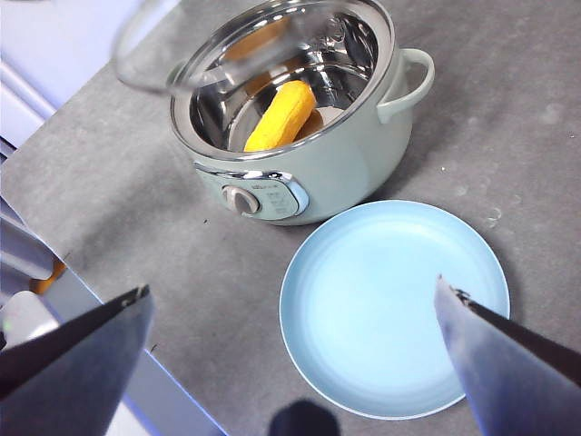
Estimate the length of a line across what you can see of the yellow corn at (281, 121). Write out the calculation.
Real size ≈ 3.9 cm
Edges: (266, 111), (297, 131)
Apparent size = √((297 − 266)² + (131 − 111)²) = 37 px
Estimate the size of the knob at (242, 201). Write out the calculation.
Real size ≈ 3.9 cm
Edges: (222, 191), (257, 209)
Apparent size = √((257 − 222)² + (209 − 191)²) = 39 px
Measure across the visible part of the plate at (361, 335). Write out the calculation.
Real size ≈ 20.0 cm
Edges: (335, 404), (442, 209)
Apparent size = √((442 − 335)² + (404 − 209)²) = 222 px
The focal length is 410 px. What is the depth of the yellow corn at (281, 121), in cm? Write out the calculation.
Depth = focal length × real size ÷ apparent size = 410 × 3.9 ÷ 37 = 43.2 cm
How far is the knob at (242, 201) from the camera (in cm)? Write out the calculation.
Depth = focal length × real size ÷ apparent size = 410 × 3.9 ÷ 39 = 41.0 cm
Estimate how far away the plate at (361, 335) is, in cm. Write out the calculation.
Depth = focal length × real size ÷ apparent size = 410 × 20.0 ÷ 222 = 36.9 cm
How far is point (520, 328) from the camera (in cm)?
10.2
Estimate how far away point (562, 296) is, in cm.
33.9
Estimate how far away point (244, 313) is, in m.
0.430
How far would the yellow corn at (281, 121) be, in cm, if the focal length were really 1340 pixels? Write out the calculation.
Depth = focal length × real size ÷ apparent size = 1340 × 3.9 ÷ 37 = 141.2 cm
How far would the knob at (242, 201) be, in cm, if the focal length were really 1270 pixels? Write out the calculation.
Depth = focal length × real size ÷ apparent size = 1270 × 3.9 ÷ 39 = 127.0 cm
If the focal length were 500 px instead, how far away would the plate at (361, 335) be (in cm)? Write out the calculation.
Depth = focal length × real size ÷ apparent size = 500 × 20.0 ÷ 222 = 45.0 cm
